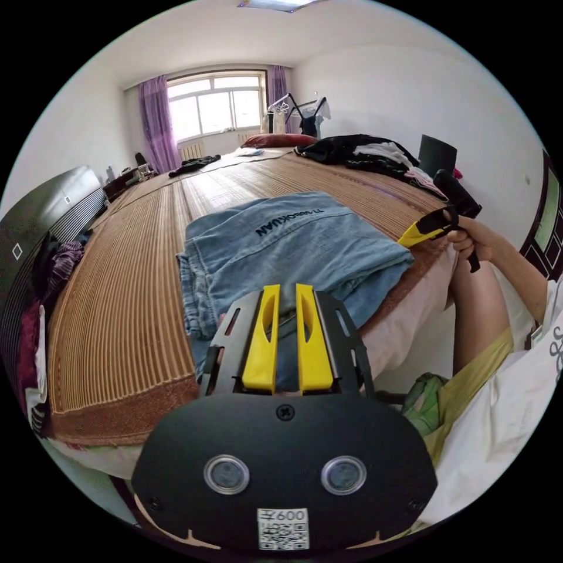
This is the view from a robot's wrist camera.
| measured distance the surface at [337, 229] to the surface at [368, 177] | 64 cm |
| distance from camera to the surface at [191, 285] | 22 cm |
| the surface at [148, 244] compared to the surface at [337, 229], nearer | The surface at [337, 229] |
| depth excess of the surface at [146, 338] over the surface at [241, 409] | 15 cm |
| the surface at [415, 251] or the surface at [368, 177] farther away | The surface at [368, 177] |
